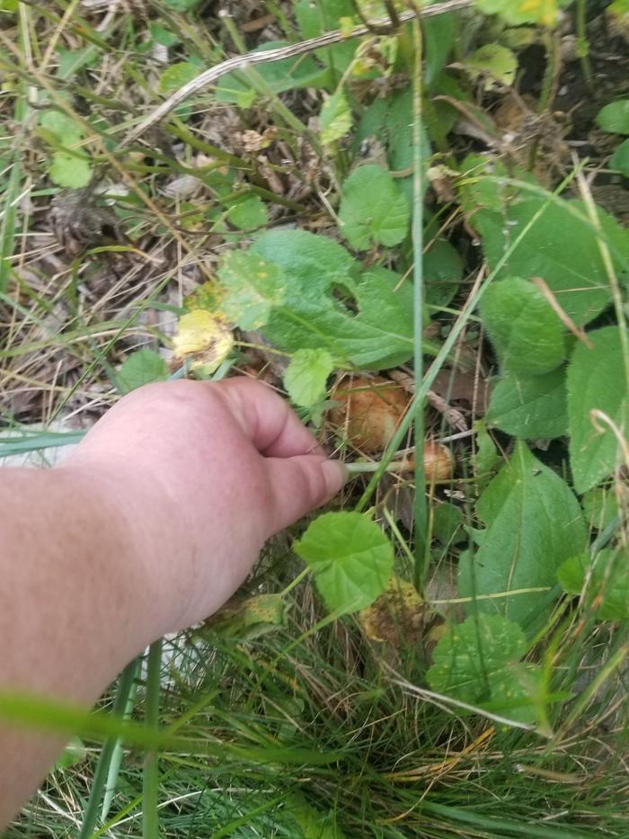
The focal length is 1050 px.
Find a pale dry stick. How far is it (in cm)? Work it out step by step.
Pixel: (562, 313)
Edges: (534, 277), (591, 349)
Apparent span = √((591 − 534)² + (349 − 277)²) = 92 px
True span ≈ 4.0 cm
Depth = focal length × true span / apparent span = 1050 × 4.0 / 92 = 45.7 cm
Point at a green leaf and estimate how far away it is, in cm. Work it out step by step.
Pixel: (522, 538)
Edges: (499, 613), (544, 466)
Apparent span = √((544 − 499)² + (613 − 466)²) = 154 px
True span ≈ 7.6 cm
Depth = focal length × true span / apparent span = 1050 × 7.6 / 154 = 51.8 cm
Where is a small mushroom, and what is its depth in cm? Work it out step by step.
Pixel: (368, 412)
Edges: (354, 447), (384, 379)
Apparent span = √((384 − 354)² + (447 − 379)²) = 74 px
True span ≈ 4.1 cm
Depth = focal length × true span / apparent span = 1050 × 4.1 / 74 = 58.2 cm
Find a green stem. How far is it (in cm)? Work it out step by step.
Pixel: (416, 314)
Edges: (416, 22), (420, 588)
Apparent span = √((420 − 416)² + (588 − 22)²) = 566 px
True span ≈ 27.2 cm
Depth = focal length × true span / apparent span = 1050 × 27.2 / 566 = 50.5 cm
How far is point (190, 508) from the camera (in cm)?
45.7
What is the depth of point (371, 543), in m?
0.476
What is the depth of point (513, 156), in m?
0.529
